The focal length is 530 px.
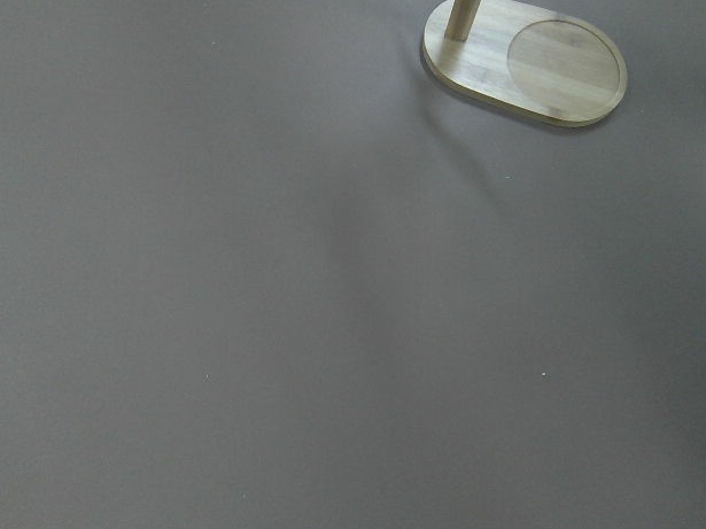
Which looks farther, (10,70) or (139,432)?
(10,70)

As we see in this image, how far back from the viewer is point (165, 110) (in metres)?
0.51

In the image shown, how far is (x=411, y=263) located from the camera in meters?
0.48

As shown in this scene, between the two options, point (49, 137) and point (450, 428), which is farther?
point (49, 137)

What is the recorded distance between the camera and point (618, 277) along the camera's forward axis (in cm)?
48.8

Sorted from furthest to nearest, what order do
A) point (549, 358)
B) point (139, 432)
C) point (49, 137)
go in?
point (49, 137)
point (549, 358)
point (139, 432)

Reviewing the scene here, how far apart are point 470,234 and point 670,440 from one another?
0.790 feet

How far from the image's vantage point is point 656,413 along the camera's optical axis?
1.472 ft

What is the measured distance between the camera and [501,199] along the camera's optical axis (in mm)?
507

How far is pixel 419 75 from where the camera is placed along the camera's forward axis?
0.55m

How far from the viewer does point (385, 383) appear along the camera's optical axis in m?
0.44

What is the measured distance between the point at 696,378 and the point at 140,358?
0.47 metres

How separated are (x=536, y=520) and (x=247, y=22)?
0.54 m

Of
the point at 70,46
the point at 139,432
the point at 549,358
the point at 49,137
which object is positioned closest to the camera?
the point at 139,432

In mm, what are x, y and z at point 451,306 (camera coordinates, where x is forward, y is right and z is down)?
(468, 87, 37)

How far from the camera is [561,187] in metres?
0.52

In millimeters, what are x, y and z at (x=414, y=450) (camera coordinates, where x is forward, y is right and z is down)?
(427, 50, 149)

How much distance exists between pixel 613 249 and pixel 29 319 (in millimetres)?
517

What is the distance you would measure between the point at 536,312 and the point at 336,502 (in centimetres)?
23.3

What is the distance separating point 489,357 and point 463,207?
14.2cm

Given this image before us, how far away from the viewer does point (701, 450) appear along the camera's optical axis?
441 millimetres

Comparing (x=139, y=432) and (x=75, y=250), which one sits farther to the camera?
(x=75, y=250)

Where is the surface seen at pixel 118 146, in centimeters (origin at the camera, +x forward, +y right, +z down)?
(49.9, -21.7, -11.0)
